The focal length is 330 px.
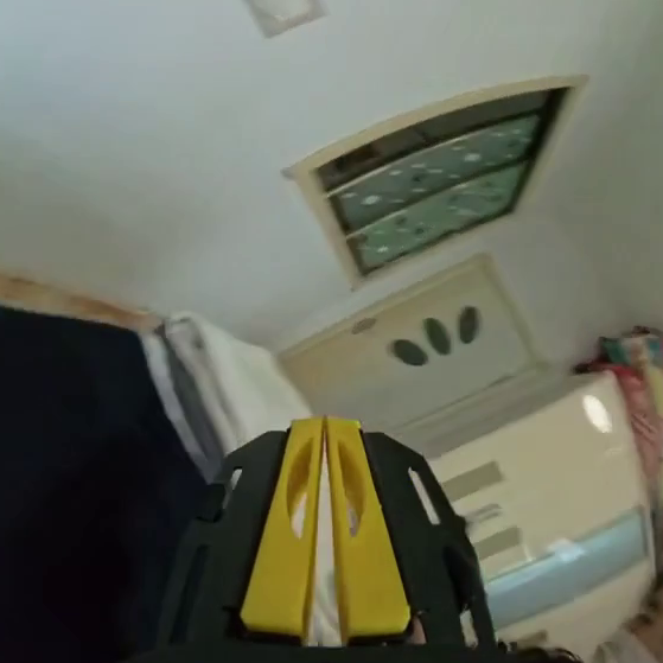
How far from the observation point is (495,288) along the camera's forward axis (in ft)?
9.472

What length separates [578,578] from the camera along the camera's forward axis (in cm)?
207.8

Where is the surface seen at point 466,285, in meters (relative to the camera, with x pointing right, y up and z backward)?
(1.219, 0.463, -2.957)

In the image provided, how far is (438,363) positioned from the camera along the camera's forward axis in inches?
118.78

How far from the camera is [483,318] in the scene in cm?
291.6

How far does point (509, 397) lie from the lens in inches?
111.32

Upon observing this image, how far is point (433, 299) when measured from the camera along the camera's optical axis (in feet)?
9.975

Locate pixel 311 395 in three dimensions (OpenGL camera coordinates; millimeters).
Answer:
(-200, -629, -3273)

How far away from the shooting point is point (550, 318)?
2681 mm

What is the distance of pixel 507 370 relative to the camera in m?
2.850

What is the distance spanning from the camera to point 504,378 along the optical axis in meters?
2.855
